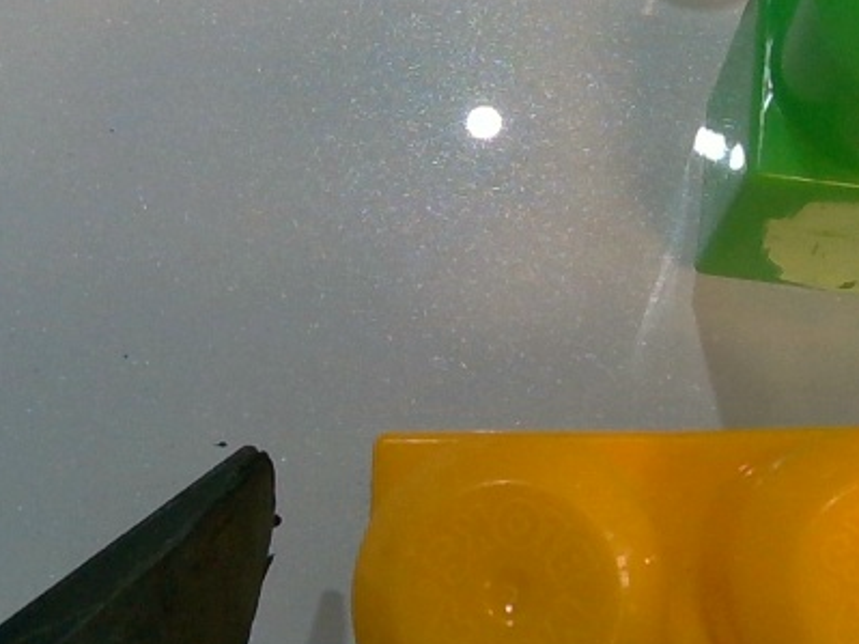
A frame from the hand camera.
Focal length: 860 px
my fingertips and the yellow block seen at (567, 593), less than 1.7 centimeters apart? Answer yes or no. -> no
